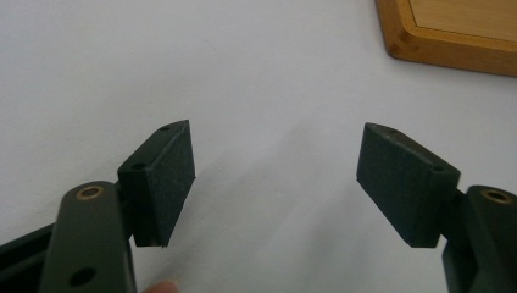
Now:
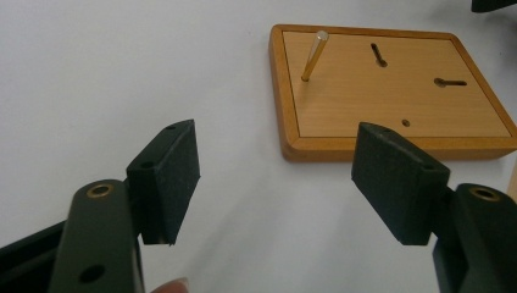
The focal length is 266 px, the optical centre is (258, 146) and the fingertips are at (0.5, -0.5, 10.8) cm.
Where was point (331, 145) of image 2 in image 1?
[449, 38]
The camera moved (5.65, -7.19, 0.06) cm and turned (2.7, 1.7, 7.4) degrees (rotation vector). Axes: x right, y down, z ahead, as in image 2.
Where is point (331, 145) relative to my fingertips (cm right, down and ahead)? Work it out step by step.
Same point in image 1: (449, 38)
Lens distortion: small
Corrected for the turn = (449, 38) rotated by (-2.7, -1.7, -7.4) degrees = (420, 32)
Parallax in y = 32 - 145 = -113 px
Pixels from centre = 32 - 146 = -114 px
Depth = (focal length × move down - pixels from centre × move ahead) / parallax = (266 × (-7.19) - (-114) × 0.06) / (-113) = (-1912.54 - (-6.84)) / (-113) = -1905.7 / (-113) = 16.9 cm
Right of the camera = (x - centre x) × depth / focal length = (331 - 258) × 16.9 / 266 = 4.6 cm
Down from the camera = (y - centre y) × depth / focal length = (145 - 146) × 16.9 / 266 = -0.1 cm
From the fingertips = (right, down, depth) - fingertips = (4.6, -0.1, 16.9) - (0.5, -0.5, 10.8) = (4.1, 0.4, 6.1) cm
Between the fingers? no
